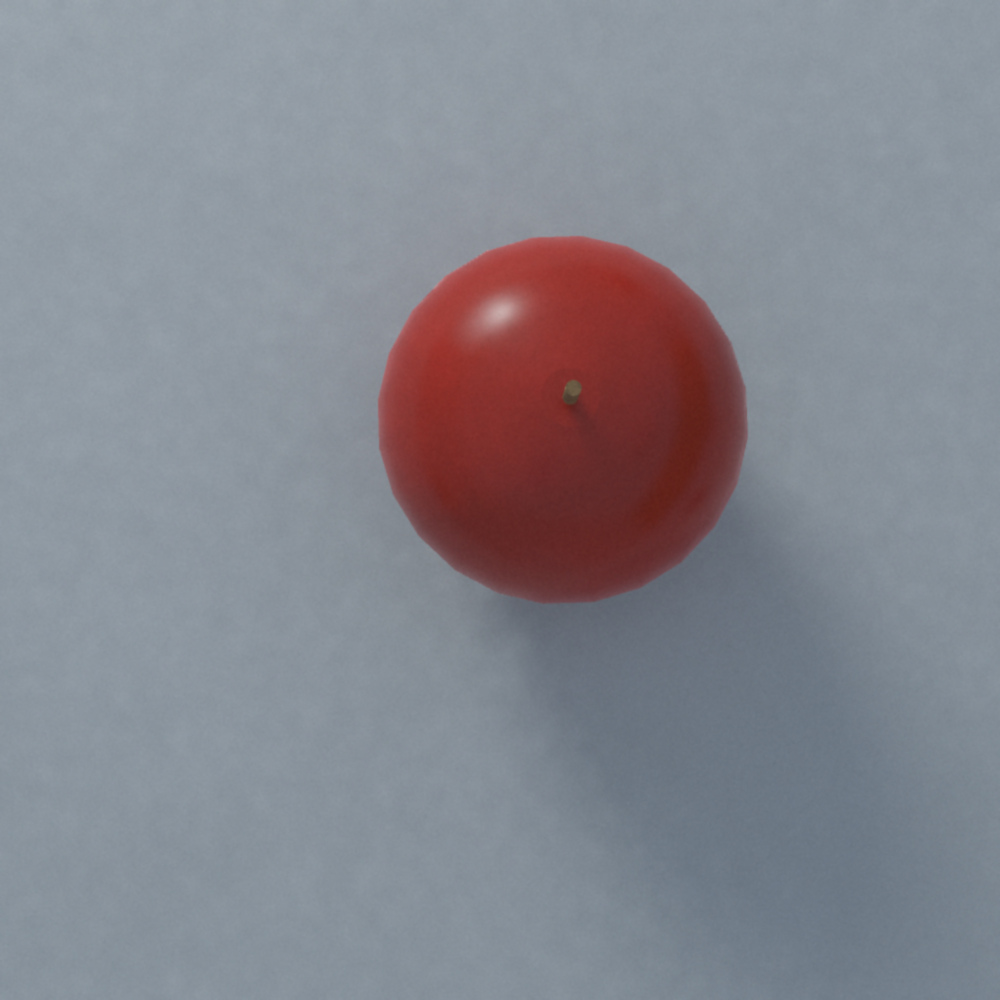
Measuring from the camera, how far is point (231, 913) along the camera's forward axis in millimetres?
298

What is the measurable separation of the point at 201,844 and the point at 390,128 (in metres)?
0.152

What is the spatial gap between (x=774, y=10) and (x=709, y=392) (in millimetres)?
106

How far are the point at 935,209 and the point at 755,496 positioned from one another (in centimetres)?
7.1

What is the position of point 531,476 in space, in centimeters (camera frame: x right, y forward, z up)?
(0.5, 24.4, 0.4)

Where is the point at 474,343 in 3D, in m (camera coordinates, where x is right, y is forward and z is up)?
(-0.004, 0.248, 0.026)

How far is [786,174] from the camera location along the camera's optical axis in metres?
0.309

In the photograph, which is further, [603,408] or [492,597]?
[492,597]

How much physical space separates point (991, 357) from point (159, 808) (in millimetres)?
193

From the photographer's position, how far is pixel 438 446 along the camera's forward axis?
250 millimetres

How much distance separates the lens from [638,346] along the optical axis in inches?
9.67

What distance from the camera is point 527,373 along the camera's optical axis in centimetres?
24.4

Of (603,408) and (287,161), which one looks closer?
(603,408)

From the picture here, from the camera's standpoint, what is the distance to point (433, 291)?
10.49 inches

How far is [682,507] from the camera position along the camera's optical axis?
0.252 metres

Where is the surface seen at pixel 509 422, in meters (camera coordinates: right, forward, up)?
(0.002, 0.244, 0.013)

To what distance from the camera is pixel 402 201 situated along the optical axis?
309 millimetres

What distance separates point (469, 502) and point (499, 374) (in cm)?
2.2

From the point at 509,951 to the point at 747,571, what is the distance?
0.090 m

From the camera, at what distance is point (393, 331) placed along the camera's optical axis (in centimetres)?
30.7

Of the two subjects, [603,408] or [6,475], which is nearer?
[603,408]
